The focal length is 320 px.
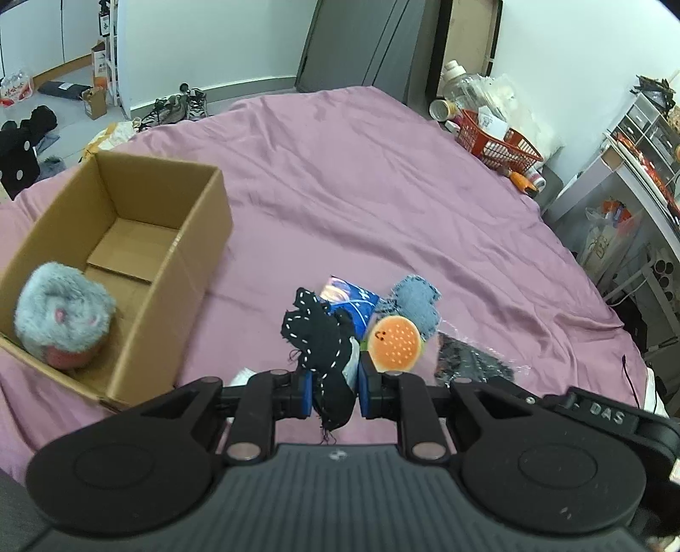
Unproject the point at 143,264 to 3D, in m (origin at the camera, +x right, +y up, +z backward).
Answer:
(-0.185, 0.018, -0.262)

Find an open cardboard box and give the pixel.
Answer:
[128, 237]

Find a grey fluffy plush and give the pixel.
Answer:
[64,314]

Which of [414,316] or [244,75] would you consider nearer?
[414,316]

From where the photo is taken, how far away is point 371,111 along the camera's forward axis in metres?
0.540

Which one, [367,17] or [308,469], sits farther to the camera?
[367,17]

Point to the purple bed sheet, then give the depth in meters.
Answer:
(383, 178), 0.432 meters

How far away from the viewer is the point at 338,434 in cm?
22.9

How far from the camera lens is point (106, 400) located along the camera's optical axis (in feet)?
0.411

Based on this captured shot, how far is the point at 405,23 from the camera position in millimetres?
889

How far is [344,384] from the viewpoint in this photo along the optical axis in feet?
0.395

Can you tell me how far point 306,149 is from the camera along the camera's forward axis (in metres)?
0.423

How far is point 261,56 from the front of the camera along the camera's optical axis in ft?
3.909

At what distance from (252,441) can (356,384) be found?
0.065m

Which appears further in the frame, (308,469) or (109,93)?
(109,93)

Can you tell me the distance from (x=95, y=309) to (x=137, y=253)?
9.2 cm

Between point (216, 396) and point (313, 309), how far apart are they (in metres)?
0.058

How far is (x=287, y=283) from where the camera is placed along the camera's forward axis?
300mm

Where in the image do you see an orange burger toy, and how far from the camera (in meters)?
(395, 344), 0.256 meters

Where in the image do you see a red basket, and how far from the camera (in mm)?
[497,142], 529 mm

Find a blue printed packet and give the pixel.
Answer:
(353, 303)

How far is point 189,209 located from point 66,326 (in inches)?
6.08

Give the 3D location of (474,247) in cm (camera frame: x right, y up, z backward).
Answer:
(18.5, 4.7, -39.6)
